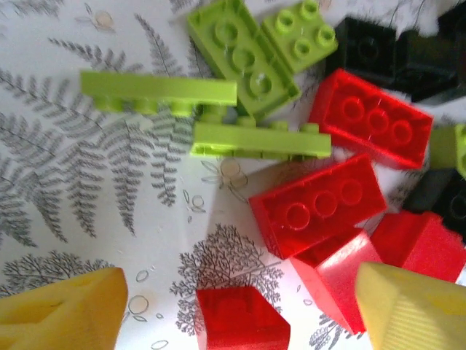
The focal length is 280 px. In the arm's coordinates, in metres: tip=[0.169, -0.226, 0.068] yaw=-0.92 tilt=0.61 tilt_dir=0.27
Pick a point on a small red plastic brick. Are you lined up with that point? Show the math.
Small red plastic brick: pixel (242, 323)
Where the gripper would land if it went straight down: (213, 253)
Offset right in the picture ≈ 0.006 m
Offset up in the picture ≈ -0.022 m
Picture right, in the arm's axes = (cos(yaw), sin(yaw)) = (cos(-0.92), sin(-0.92)) = (0.606, -0.796)
Picture up, in the arm's axes = (-sin(yaw), cos(yaw)) = (0.796, 0.606)
Move = offset right · picture right + offset up · picture up = 0.006 · (0.606, -0.796) + (-0.022) · (0.796, 0.606) = (-0.014, -0.018) m
Goal = tip + move = (0.169, -0.226) + (-0.014, -0.018) = (0.155, -0.244) m
Length of the move = √((-0.014)² + (-0.018)²) = 0.023 m
Lined up (within 0.02 m)? 0.023 ≥ 0.02, so no
